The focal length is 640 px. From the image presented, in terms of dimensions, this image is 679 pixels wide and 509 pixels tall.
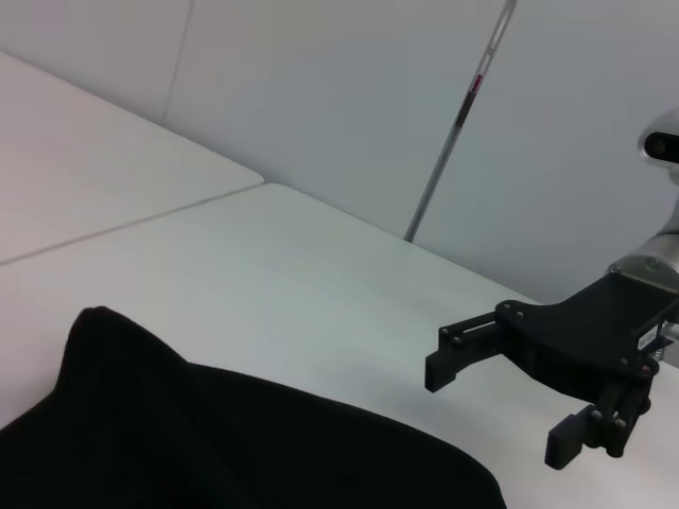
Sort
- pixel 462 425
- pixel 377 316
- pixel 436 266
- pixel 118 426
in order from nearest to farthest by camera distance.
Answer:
1. pixel 118 426
2. pixel 462 425
3. pixel 377 316
4. pixel 436 266

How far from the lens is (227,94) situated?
0.808 metres

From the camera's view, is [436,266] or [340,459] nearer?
[340,459]

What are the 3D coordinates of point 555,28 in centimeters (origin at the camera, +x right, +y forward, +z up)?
(22.7, 66.4, 23.4)

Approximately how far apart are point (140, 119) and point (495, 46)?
447mm

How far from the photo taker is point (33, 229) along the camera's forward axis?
49.8 centimetres

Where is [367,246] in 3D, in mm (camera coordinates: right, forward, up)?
(40, 724, 12)

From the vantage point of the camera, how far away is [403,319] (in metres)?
0.582

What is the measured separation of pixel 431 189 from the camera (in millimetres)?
760

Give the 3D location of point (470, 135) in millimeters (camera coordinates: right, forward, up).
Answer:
(154, 725, 137)

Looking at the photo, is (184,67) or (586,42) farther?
(184,67)

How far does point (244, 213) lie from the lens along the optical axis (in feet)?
2.240

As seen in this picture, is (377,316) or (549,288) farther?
(549,288)

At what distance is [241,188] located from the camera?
74.6 centimetres

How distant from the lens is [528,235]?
74.0cm

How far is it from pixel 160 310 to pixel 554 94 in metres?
0.468

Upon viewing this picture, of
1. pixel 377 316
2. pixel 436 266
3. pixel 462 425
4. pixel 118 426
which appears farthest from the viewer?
pixel 436 266

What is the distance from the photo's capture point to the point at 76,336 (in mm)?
358

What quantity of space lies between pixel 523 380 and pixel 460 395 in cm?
8.7

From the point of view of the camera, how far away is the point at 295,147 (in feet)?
2.627

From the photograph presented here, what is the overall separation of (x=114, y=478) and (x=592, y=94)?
0.588 m

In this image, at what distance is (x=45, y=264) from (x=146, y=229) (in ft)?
0.378
